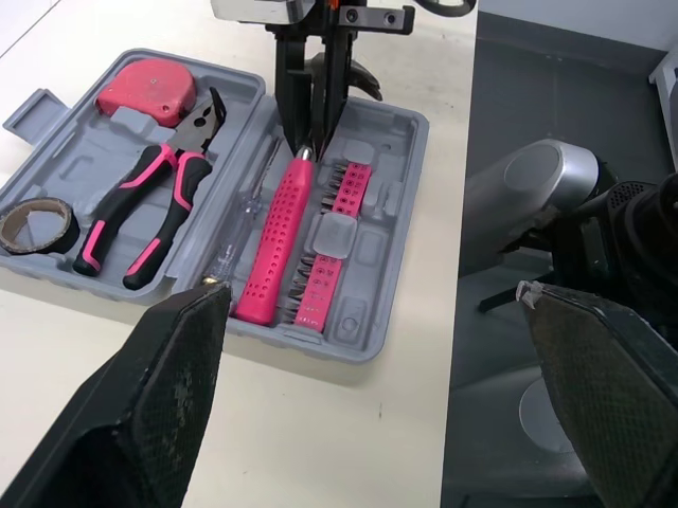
**Which is the more faraway one, the point at <351, 89> or the point at <415, 328>?**
the point at <351, 89>

**Which is the more faraway one, the point at <51, 184> or the point at <520, 388>?**
the point at <520, 388>

**I'd like the distance from the camera to the point at <10, 219>. Use inches. Roughly is fine.**
approx. 9 inches

**The point at <100, 167> from the point at <351, 89>, distance (inches)? Roughly is fine.**
approx. 8 inches

**How far away from the viewer does the point at <256, 270> sit (inches)? Roughly is fine.**
approx. 9 inches

**Depth to the point at <100, 167>, please. Use inches. Roughly is fine.**
approx. 11 inches

**how far is it the point at <256, 270> to the point at <51, 184>
Use inches. Roughly is fine.**
approx. 6 inches

**If you stretched a string from the point at <415, 328> straight to the point at <10, 219>, how long would it be (inches)? Roughly is fine.**
approx. 10 inches

